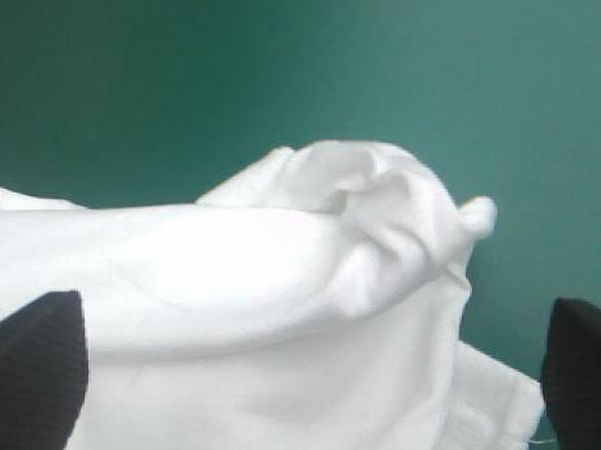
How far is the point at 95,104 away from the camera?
0.26 metres

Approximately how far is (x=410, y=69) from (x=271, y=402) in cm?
12.7

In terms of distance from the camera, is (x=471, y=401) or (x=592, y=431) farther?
(x=471, y=401)

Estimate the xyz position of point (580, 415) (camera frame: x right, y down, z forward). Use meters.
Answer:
(0.047, 0.031, 0.110)

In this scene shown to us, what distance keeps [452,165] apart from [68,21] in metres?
0.17

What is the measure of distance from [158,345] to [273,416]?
4.5 centimetres

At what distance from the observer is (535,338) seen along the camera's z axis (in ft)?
0.68

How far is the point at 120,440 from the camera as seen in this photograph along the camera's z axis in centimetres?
22.6

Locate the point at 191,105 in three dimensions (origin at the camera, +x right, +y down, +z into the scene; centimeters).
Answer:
(-4.3, -4.7, 24.9)

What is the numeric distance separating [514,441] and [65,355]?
0.14 metres

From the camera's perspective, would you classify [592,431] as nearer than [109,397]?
Yes

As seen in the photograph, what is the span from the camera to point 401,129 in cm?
22.8

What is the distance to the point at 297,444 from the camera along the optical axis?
0.22 meters

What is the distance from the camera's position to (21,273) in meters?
0.24

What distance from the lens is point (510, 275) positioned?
0.21 m

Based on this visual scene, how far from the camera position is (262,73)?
0.805ft

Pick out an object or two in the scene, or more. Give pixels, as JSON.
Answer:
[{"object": "T-shirt", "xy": [286, 307]}]
